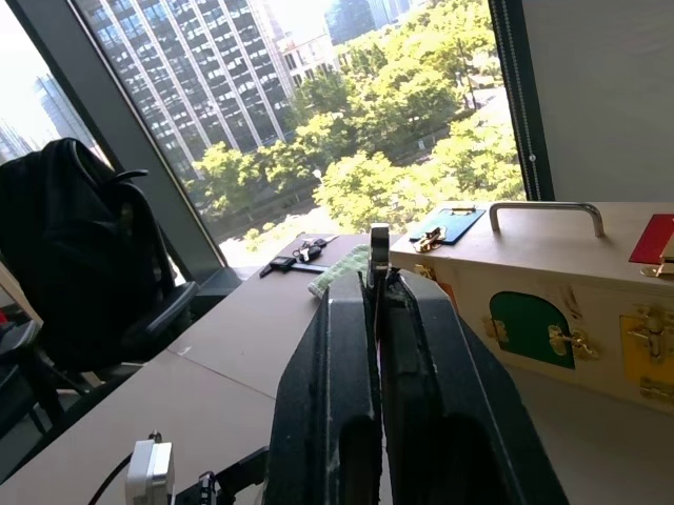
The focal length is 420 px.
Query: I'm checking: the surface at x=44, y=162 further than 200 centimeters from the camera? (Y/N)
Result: N.
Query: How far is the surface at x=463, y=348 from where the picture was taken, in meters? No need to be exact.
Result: About 0.07 meters.
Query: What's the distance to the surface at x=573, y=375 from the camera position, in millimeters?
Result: Maybe 366 millimeters.
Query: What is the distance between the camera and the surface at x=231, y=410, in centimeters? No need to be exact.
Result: I'd estimate 52 centimeters.
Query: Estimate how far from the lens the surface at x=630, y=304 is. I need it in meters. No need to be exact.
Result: About 0.29 meters.
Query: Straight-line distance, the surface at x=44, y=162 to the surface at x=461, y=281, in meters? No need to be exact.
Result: ~0.92 meters
